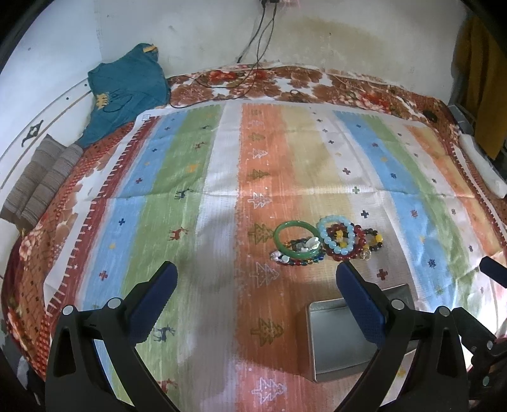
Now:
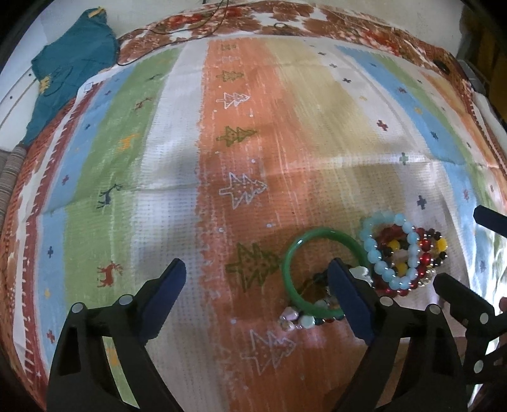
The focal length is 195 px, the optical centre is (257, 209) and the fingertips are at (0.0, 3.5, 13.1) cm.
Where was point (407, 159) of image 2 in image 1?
[358, 190]
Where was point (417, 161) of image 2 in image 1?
[366, 191]
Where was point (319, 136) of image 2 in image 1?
[303, 178]
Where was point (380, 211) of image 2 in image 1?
[332, 216]
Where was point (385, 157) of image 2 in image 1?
[342, 189]
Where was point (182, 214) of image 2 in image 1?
[227, 208]
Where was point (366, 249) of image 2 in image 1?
[320, 231]
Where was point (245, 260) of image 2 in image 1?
[257, 230]
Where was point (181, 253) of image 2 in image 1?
[226, 224]
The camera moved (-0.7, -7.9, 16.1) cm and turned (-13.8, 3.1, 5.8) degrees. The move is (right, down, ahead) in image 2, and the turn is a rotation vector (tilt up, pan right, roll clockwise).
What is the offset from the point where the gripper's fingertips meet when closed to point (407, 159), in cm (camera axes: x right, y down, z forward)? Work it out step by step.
Same point in image 1: (358, 190)
Lens distortion: too large to triangulate
Depth ≈ 18.0 cm
Right of the camera ≈ 18.2 cm
Down from the camera ≈ -6.0 cm
Offset = (right, down, depth) − fingertips = (18.2, -6.0, 18.0) − (0.0, 3.5, 13.1) = (18.2, -9.5, 4.9) cm
Between the fingers? no
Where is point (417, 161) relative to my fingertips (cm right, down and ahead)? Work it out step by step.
Same point in image 1: (366, 191)
Lens distortion: too large to triangulate
Depth ≈ 18.0 cm
Right of the camera ≈ 20.3 cm
Down from the camera ≈ -6.1 cm
Offset = (right, down, depth) − fingertips = (20.3, -6.1, 18.0) − (0.0, 3.5, 13.1) = (20.3, -9.6, 4.9) cm
Between the fingers? no
